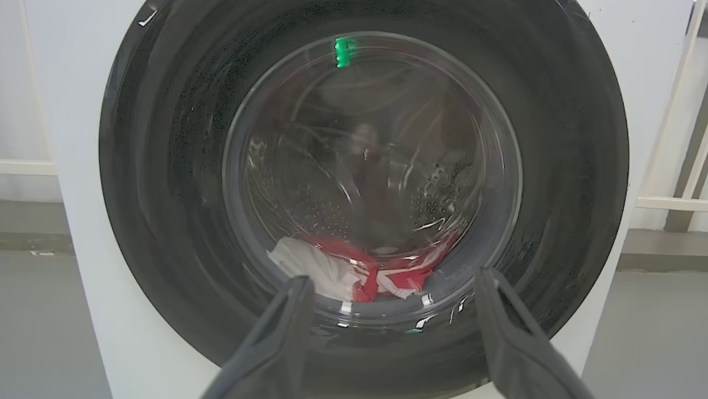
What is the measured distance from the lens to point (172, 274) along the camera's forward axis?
1.235ft

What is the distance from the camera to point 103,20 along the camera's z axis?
1.078 ft

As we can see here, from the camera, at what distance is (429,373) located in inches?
15.57

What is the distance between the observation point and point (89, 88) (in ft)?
1.131

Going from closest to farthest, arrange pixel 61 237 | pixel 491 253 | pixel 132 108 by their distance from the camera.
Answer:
pixel 132 108 < pixel 491 253 < pixel 61 237

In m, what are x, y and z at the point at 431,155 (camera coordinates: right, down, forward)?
(0.080, -0.045, 0.414)

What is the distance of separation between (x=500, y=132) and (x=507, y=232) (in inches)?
3.90

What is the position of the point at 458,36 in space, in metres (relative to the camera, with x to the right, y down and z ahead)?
(0.081, -0.128, 0.314)

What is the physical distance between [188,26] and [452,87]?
21.6 cm

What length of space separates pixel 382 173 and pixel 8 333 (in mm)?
857

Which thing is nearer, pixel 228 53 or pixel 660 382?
pixel 228 53

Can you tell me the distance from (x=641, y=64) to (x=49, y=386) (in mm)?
959

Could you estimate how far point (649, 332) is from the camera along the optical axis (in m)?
0.860

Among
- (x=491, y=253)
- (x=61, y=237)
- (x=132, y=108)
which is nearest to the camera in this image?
(x=132, y=108)

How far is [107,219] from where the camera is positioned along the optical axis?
15.01 inches

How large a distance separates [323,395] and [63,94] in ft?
1.159

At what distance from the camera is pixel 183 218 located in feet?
1.223

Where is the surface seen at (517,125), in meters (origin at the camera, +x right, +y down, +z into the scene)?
(0.141, -0.065, 0.340)

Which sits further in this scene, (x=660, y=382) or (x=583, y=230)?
(x=660, y=382)

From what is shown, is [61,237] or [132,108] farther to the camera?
[61,237]

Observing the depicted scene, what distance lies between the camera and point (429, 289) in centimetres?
44.4

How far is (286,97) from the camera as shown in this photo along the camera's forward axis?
37.4 centimetres

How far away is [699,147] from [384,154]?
1.061 m
